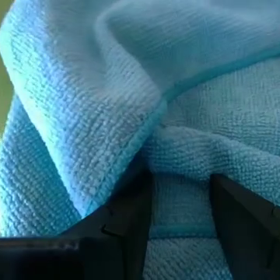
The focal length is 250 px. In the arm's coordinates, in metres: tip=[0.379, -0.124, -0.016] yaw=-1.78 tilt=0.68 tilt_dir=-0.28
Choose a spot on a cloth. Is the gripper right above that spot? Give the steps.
Cloth: pixel (179, 186)
Where the gripper would land: (184, 186)
Offset right in the image ≈ -0.003 m
Offset up in the image ≈ -0.002 m
Image right, in the arm's axes = (cos(yaw), sin(yaw)) = (cos(-1.78), sin(-1.78)) = (-0.208, -0.978)
Image up, in the arm's axes = (-sin(yaw), cos(yaw)) = (0.978, -0.208)
Move = offset right * image right + offset up * image up = -0.003 * (-0.208, -0.978) + (-0.002) * (0.978, -0.208) = (-0.001, 0.003) m
Target = tip + move = (0.379, -0.124) + (-0.001, 0.003) = (0.378, -0.121) m
Length of the move = sqrt((-0.001)^2 + 0.003^2) = 0.003 m
Lined up (within 0.02 m)? 0.003 < 0.02, so yes
